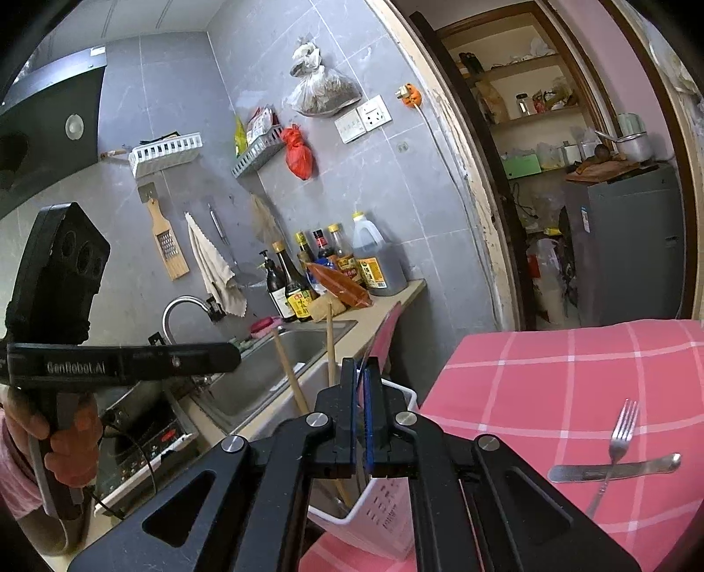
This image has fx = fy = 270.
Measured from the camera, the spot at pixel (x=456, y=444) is 6.8 cm away.
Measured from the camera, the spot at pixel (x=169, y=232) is 71.1 cm away.
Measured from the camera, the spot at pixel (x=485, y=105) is 129.7 cm away.
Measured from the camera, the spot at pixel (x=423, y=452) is 6.1 cm away.
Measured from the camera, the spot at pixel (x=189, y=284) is 76.5 cm away.
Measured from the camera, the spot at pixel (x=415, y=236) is 73.7 cm away.
